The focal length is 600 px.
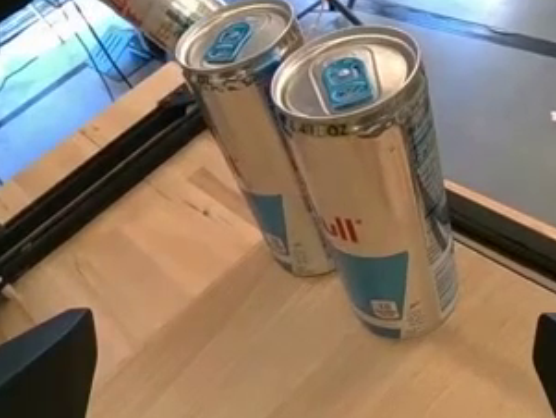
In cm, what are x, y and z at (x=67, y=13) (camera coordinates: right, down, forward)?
(-113.3, -104.7, 323.7)

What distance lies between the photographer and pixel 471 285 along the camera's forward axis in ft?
0.94

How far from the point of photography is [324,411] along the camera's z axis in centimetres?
26.6

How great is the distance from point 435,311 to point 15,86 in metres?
3.13

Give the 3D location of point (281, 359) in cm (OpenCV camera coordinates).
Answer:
(0.2, 7.4, 29.1)

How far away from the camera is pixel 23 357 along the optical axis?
0.08 metres

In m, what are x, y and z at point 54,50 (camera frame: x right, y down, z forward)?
(-1.165, -0.822, 3.130)

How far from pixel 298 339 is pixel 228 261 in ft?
0.88

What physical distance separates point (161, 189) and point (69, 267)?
12.9 cm

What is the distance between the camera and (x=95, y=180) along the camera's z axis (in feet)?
2.30

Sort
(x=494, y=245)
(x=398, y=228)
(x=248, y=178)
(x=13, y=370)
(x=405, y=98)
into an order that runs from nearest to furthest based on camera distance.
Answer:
(x=13, y=370), (x=405, y=98), (x=398, y=228), (x=248, y=178), (x=494, y=245)

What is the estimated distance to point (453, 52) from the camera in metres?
2.17

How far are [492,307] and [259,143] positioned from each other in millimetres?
132

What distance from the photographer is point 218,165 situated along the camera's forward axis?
2.175ft

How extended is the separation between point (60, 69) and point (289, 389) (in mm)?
3011

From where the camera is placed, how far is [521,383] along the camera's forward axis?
24.8 centimetres

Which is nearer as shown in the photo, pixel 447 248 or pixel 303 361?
pixel 447 248

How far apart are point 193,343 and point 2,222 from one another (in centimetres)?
48.0

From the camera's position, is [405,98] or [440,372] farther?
[440,372]

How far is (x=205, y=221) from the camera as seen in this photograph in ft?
1.98

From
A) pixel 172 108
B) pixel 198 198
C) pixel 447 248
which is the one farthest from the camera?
pixel 172 108

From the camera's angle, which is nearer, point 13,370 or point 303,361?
point 13,370

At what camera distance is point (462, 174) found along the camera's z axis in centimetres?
174.5
